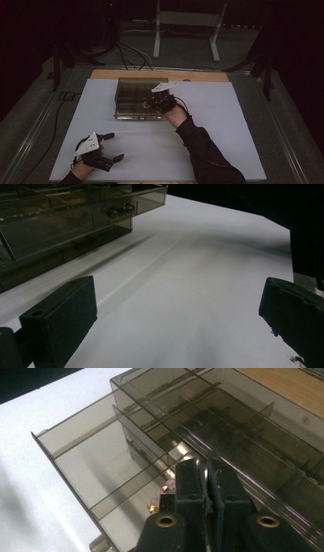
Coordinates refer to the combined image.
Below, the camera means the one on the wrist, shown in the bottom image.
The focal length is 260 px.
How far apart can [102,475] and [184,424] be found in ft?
0.462

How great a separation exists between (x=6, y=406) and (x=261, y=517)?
41.0cm

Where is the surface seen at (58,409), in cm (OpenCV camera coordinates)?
(-14.3, -6.9, 36.6)

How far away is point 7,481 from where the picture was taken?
29.4 cm

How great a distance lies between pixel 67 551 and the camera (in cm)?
23.7

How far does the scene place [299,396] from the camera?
0.743 ft

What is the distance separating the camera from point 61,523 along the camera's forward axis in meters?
0.256

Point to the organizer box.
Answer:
[256,438]

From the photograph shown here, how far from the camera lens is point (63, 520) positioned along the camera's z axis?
25.7 centimetres

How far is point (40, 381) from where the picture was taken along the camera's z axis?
1.524 ft

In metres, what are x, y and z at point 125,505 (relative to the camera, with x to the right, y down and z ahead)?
(-0.037, 0.046, 0.262)

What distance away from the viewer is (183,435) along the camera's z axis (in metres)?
0.175

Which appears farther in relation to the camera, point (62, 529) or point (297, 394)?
point (62, 529)

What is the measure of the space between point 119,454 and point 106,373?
175mm

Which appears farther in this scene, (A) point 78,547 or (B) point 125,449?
(B) point 125,449

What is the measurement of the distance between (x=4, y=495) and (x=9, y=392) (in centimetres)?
23.9

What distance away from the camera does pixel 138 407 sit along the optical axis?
208 millimetres

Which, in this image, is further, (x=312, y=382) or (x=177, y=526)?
(x=312, y=382)
